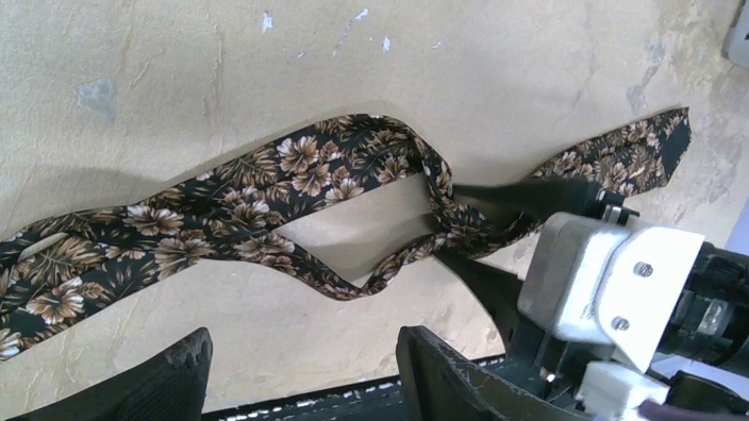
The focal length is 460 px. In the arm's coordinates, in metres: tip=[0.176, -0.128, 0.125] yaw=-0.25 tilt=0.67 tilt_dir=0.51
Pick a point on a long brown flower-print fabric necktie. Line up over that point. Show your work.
Long brown flower-print fabric necktie: pixel (16, 298)
Where the gripper would land: (223, 246)
Error right in the picture: about -0.090 m
Error up in the picture: about -0.015 m
Picture right, in the arm's axes = (cos(yaw), sin(yaw)) = (cos(-0.25), sin(-0.25)) = (0.969, -0.247)
Picture up, in the arm's axes = (-sin(yaw), cos(yaw)) = (0.247, 0.969)
Move = error right * picture right + error up * picture up = -0.090 * (0.969, -0.247) + (-0.015) * (0.247, 0.969) = (-0.091, 0.008) m
New position = tip + move = (0.176, -0.128) + (-0.091, 0.008) = (0.085, -0.120) m
Distance to move = sqrt((-0.091)^2 + 0.008^2) = 0.091 m
Lined up to begin with (within 0.02 m)? 0.091 >= 0.02, so no
